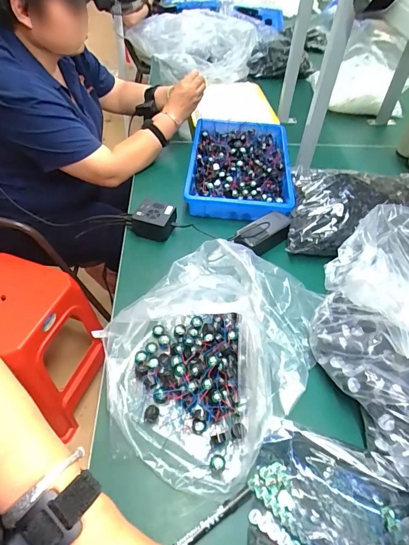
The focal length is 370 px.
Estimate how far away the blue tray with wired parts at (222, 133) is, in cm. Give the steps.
Edges: (184, 186), (293, 186)
True size ≈ 27.6 cm
Size in the image = 293 − 184 = 109 px
Depth = focal length × true size / size in the image = 370 × 27.6 / 109 = 93.7 cm
